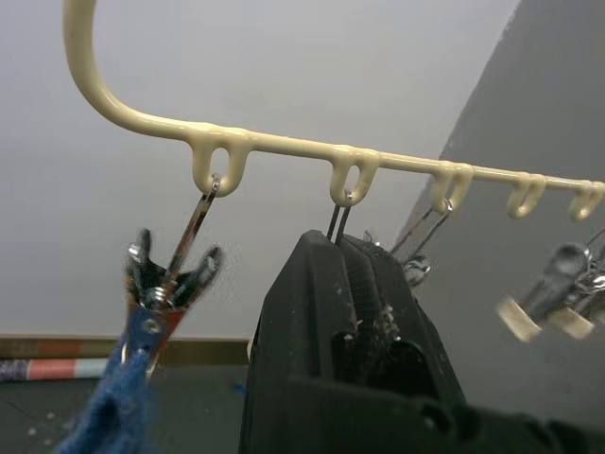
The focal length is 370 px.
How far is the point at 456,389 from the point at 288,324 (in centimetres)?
3.0

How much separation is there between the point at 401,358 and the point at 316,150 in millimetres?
75

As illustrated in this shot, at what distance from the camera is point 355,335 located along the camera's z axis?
65 millimetres

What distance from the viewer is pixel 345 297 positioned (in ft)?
0.228

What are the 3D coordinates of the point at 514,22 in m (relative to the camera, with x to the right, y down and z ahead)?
(0.463, -0.447, 0.796)

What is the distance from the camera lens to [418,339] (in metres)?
0.066

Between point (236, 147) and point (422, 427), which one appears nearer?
point (422, 427)

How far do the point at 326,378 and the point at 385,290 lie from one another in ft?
0.072

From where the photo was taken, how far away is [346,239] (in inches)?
3.67

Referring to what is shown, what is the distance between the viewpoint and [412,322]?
0.225ft

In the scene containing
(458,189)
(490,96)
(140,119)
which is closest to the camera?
(140,119)

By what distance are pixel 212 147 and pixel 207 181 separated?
1.3cm

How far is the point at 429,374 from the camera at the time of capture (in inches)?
2.42

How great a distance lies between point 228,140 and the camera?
0.355 ft

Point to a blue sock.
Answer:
[117,408]

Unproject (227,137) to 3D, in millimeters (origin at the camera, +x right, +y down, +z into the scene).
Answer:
(-21, -26, 108)

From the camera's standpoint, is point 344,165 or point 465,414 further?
point 344,165

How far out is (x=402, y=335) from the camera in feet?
0.216
